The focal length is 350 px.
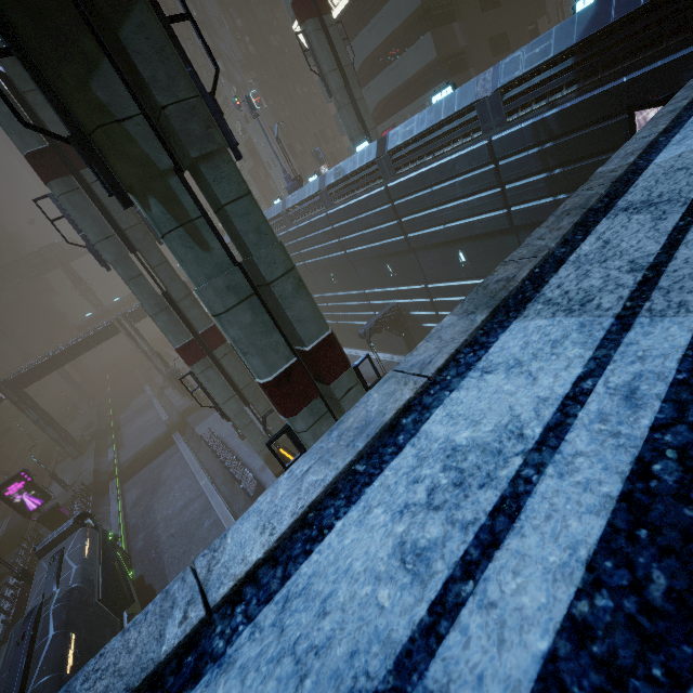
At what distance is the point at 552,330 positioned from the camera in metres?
1.58

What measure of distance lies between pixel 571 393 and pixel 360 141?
24.0 meters

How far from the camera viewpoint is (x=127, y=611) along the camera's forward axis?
51.5 feet

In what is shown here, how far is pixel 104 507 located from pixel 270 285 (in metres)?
34.0

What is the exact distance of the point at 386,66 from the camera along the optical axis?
27.8 metres

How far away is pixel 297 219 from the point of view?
2717 centimetres

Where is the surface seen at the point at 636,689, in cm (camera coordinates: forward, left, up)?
(62, -52, -62)

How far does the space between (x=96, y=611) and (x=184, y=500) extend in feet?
36.3

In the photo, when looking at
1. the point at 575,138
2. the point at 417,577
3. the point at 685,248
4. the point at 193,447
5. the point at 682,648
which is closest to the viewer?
the point at 682,648

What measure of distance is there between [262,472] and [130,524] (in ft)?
43.3

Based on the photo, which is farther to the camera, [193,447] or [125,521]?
[193,447]

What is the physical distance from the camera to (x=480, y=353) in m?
1.74

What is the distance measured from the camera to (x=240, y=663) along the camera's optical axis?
101 centimetres

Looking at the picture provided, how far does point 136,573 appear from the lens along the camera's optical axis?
71.7ft

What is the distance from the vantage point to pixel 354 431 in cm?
159

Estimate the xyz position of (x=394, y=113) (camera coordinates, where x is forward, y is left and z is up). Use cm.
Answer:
(2962, -412, 1995)

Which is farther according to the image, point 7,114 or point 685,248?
point 7,114

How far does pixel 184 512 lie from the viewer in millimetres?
24953

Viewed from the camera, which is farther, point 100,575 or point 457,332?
point 100,575

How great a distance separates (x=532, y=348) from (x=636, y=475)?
2.35 feet

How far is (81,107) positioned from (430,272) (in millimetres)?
17064

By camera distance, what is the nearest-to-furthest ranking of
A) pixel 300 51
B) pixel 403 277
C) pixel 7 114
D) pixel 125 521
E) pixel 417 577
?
pixel 417 577 < pixel 7 114 < pixel 403 277 < pixel 125 521 < pixel 300 51

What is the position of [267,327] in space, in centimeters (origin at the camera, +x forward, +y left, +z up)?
(765, 173, 42)
